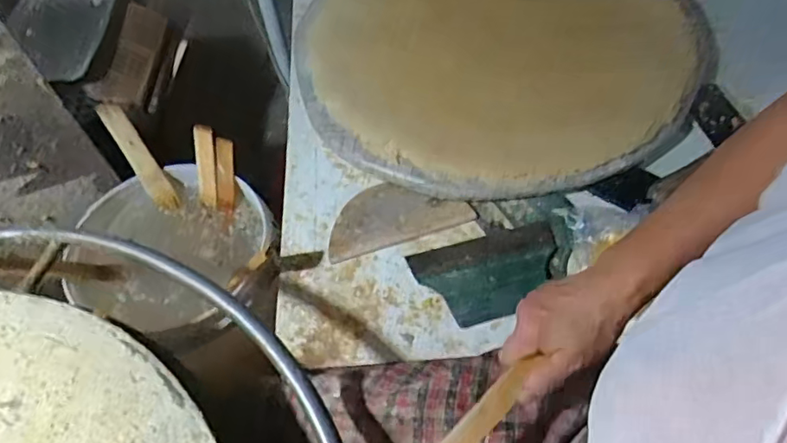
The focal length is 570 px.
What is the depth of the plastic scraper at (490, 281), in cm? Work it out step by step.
Opposite edges: (415, 280), (555, 242)
True span ≈ 18.8 cm
Span in the image = √((555 - 415)² + (280 - 242)²) = 145 px
Distance from the camera = focal length × true span / span in the image = 570 × 18.8 / 145 = 73.9 cm
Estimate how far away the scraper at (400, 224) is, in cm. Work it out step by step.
Opposite edges: (327, 254), (474, 209)
True span ≈ 21.6 cm
Span in the image = √((474 - 327)² + (254 - 209)²) = 154 px
Distance from the camera = focal length × true span / span in the image = 570 × 21.6 / 154 = 79.9 cm
